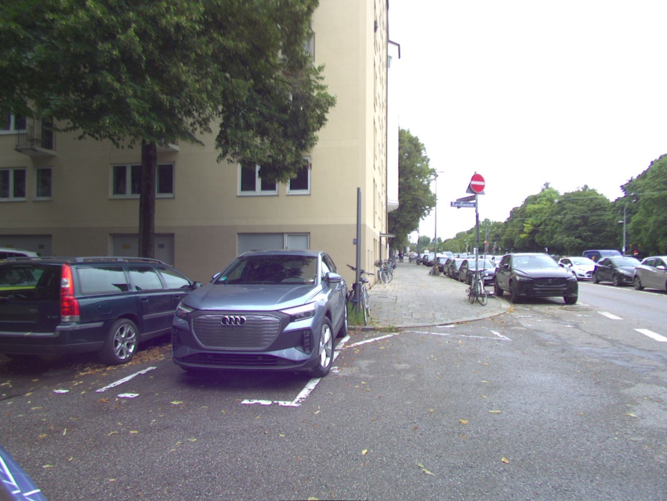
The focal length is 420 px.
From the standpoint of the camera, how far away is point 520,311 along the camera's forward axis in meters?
11.4

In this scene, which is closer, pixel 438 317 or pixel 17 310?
pixel 17 310

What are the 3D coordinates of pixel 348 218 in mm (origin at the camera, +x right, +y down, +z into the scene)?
(550, -1129, 15229)

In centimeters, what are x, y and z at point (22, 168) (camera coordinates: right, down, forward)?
(-1316, -340, 1741)

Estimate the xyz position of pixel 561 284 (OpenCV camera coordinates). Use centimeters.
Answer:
(693, 100, 1276)

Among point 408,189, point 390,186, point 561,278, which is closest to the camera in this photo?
point 561,278

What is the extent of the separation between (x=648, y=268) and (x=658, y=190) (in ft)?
206

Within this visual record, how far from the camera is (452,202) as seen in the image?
12.9 meters

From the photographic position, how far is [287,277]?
7219mm

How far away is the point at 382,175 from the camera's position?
2898 cm

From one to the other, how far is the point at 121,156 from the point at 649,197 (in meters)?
76.9

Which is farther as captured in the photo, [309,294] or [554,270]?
[554,270]

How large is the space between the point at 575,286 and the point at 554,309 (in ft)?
5.41

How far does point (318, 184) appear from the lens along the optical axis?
50.6ft

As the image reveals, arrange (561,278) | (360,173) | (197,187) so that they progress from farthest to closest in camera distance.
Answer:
(197,187), (360,173), (561,278)

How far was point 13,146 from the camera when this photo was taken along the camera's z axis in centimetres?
1752

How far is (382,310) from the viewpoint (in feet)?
35.0

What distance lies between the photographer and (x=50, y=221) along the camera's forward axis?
17126mm

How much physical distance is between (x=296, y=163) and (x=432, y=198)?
140 ft

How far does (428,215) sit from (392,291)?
4298 centimetres

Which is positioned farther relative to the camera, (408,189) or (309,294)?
(408,189)

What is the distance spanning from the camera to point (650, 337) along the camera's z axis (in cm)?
734

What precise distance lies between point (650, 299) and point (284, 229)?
41.8 ft
